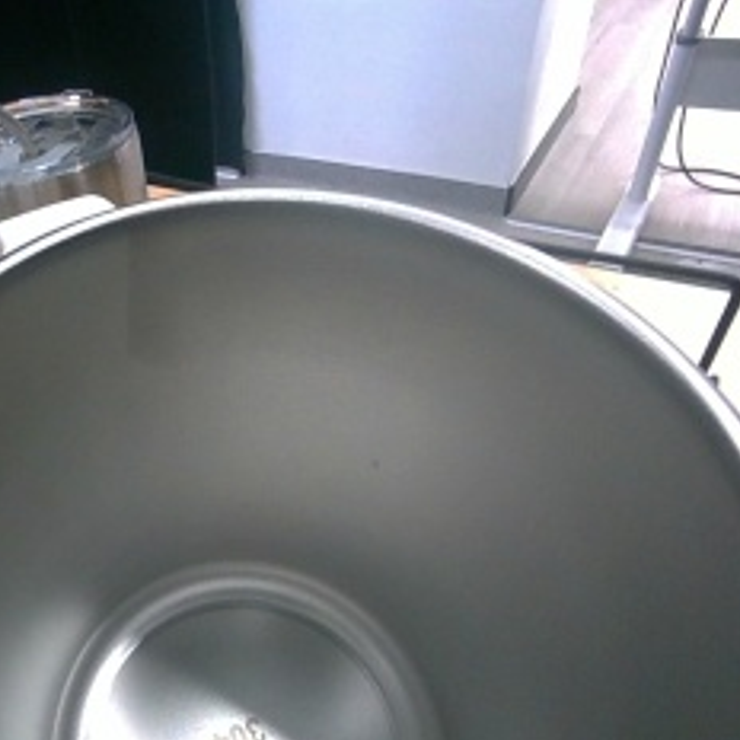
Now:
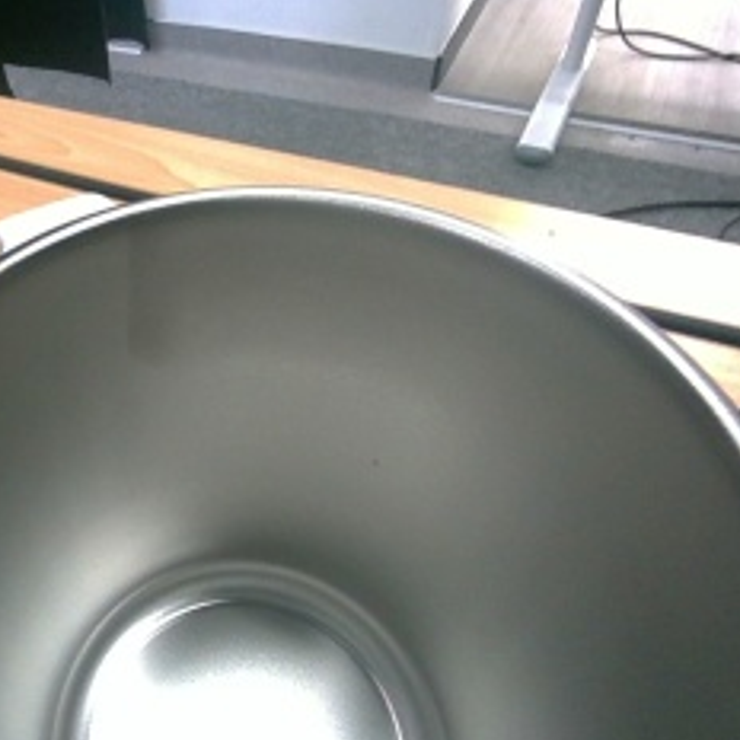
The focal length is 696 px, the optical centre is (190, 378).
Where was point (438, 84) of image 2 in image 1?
[511, 210]
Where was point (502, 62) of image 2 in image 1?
[571, 192]
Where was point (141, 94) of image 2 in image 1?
hidden
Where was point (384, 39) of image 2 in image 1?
[460, 171]
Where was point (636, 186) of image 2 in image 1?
hidden
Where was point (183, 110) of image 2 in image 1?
hidden
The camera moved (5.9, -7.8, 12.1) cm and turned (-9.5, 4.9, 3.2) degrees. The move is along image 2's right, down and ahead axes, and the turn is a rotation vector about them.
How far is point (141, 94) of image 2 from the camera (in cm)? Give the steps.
Match in image 1: hidden, so can't triangulate
Depth ≈ 184.2 cm
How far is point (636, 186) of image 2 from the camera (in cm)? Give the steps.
Match in image 1: hidden, so can't triangulate
Depth ≈ 141.9 cm
